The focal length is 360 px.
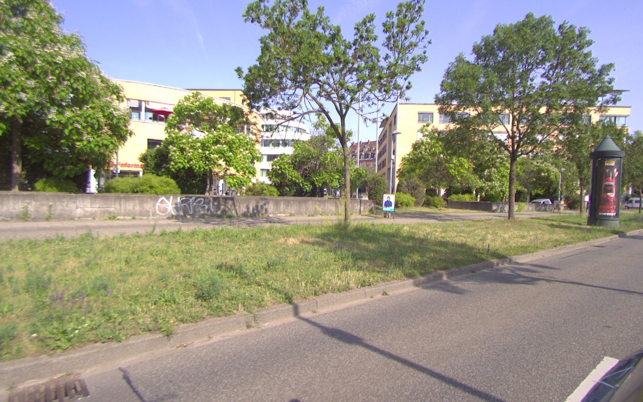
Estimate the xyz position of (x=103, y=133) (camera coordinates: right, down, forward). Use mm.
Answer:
(-8536, -2560, 14180)

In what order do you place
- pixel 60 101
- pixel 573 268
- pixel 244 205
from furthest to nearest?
pixel 244 205, pixel 60 101, pixel 573 268

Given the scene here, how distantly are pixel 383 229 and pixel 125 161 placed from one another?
38.2m

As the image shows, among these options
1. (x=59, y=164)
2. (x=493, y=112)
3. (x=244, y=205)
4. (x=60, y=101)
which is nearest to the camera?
(x=60, y=101)

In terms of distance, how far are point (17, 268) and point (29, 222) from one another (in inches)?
279

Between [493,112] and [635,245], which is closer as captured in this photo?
[635,245]

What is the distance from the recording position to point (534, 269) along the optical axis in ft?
27.0

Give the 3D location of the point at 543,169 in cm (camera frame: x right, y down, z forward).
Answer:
(3101, -420, 5150)

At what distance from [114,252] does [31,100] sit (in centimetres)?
979

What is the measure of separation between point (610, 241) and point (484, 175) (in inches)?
1069

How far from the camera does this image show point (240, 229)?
408 inches

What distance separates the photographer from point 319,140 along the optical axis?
25.9 metres

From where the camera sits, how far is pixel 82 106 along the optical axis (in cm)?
1368

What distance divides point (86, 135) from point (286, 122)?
26.0ft

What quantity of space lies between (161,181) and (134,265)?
43.7 feet

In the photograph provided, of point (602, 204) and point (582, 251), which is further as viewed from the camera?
point (602, 204)

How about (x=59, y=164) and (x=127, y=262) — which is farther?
(x=59, y=164)

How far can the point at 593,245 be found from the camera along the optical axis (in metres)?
13.5

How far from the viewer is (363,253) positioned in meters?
8.08

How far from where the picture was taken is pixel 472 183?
36.5 metres

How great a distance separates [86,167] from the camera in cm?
1588

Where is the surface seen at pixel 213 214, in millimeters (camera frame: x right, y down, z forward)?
(-4609, 528, 15493)

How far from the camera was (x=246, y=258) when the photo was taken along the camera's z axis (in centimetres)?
722
